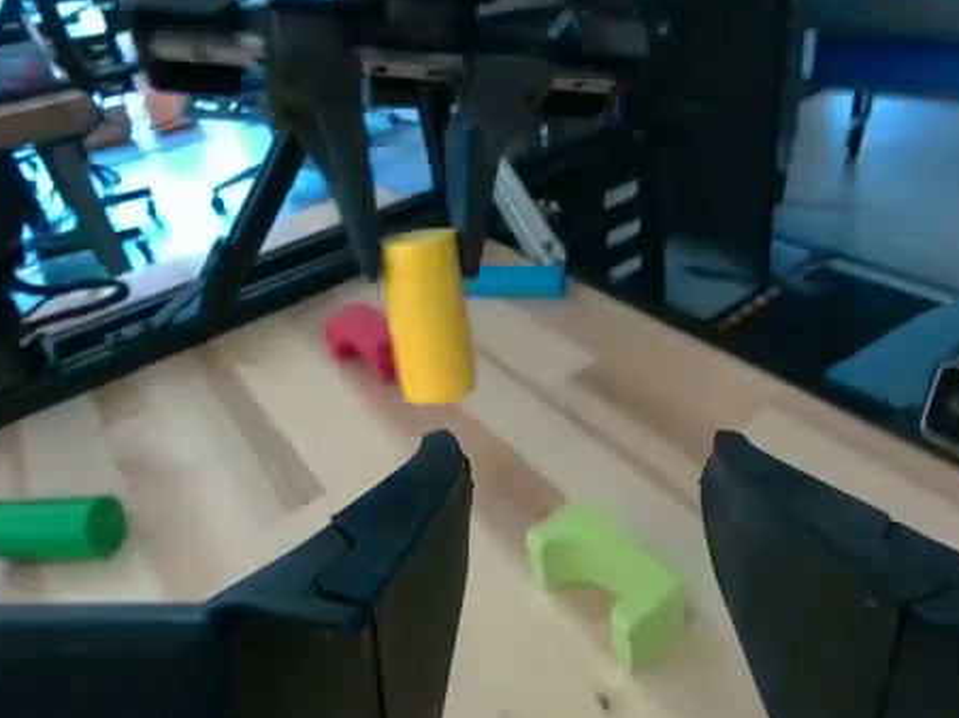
Input: in my own camera frame should I move up or down so I'm pointing straight at the green cylinder at column 60, row 527
Output: Down
Input: How far off is the yellow cylinder at column 420, row 267 from the fingertips in each gripper direction?
Output: Left: 4.5 centimetres, up: 0.1 centimetres and forward: 13.8 centimetres
Input: Find the left/right offset of the red block relative to the tips of the gripper.
Output: Left: 11.7 centimetres
Input: Does the green cylinder at column 60, row 527 appear on the right-hand side relative to the gripper? Yes or no?
Output: No
